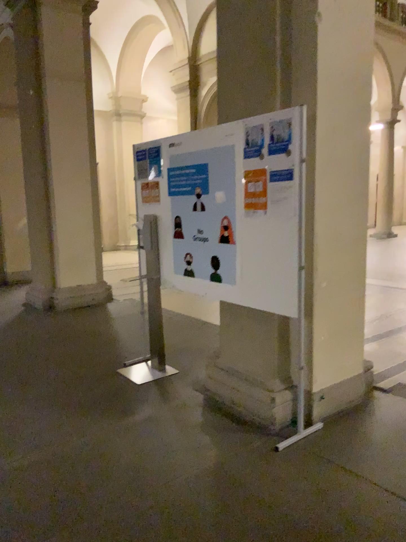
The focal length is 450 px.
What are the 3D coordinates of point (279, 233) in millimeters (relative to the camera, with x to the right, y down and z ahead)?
(461, -192, 2689)

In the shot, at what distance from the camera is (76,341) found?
467cm

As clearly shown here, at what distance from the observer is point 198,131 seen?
323 centimetres

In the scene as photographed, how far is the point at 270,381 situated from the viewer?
9.53 ft

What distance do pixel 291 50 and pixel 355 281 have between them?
1.49 metres

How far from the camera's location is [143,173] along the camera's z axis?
3.74 m

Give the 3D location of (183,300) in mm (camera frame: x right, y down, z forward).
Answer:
(-195, 383, 4836)

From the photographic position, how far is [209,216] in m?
3.18

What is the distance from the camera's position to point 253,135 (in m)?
2.77

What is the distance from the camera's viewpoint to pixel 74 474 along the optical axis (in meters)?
2.38

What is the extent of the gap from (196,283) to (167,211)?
650 mm

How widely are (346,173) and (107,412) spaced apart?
7.34 feet

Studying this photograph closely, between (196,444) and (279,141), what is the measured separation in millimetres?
1844

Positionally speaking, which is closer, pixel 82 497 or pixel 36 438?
pixel 82 497

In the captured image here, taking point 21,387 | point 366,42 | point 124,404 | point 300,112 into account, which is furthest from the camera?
point 21,387

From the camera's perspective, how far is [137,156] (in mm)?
3775

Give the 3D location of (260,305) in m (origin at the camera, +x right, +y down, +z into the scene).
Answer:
(0.37, 0.25, 2.87)

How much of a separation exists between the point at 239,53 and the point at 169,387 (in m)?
2.44

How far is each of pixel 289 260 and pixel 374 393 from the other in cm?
137

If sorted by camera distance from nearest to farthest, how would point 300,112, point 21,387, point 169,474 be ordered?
point 169,474 < point 300,112 < point 21,387

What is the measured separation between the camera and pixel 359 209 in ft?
9.42

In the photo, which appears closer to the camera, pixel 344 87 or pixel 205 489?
pixel 205 489
